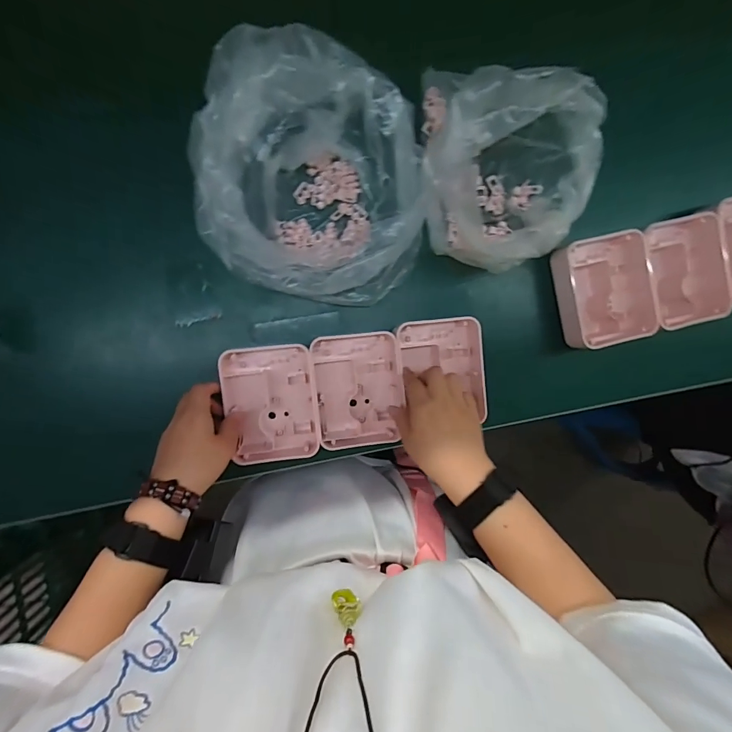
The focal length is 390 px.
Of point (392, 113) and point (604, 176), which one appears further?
point (604, 176)

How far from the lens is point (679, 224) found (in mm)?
486

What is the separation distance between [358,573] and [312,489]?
0.566 ft

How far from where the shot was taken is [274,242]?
0.434 m

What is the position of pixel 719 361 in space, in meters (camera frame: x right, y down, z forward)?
(0.580, -0.008, 0.645)

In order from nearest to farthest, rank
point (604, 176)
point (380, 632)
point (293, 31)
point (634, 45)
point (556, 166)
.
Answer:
point (380, 632) → point (293, 31) → point (556, 166) → point (634, 45) → point (604, 176)

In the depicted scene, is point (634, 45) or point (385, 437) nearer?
point (385, 437)

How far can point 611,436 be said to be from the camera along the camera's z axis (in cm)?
113.9

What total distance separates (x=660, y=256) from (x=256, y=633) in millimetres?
579

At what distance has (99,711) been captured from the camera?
18.5 centimetres

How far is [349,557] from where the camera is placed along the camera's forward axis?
0.329 metres

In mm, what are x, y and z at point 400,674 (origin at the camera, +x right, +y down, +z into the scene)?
(17, 148, 189)

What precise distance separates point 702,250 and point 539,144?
0.836 feet

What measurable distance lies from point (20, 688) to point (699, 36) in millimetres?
1402

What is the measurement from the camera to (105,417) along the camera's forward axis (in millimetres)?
651

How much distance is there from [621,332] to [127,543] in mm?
547

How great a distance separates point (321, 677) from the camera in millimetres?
193

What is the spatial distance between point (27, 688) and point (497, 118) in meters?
0.519

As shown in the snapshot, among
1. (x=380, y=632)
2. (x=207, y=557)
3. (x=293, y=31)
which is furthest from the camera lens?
(x=293, y=31)

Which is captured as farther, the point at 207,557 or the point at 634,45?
the point at 634,45

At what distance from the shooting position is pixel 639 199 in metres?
1.016

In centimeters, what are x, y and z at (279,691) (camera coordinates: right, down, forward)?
(-4.0, 15.0, 18.1)

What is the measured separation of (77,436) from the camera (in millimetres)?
615
